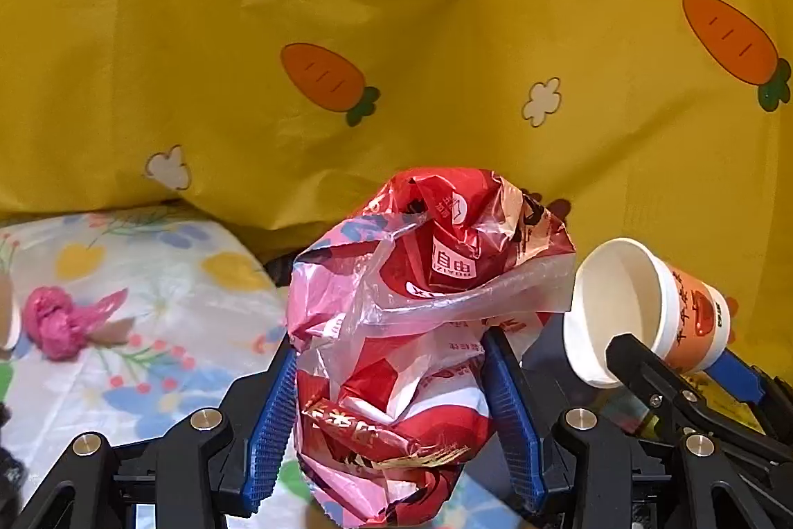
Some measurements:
The pink wad near <393, 299> width? 5 cm or so.
From where this photo was taken, how far away is the pink wad near <393, 299>? The depth is 9 cm.
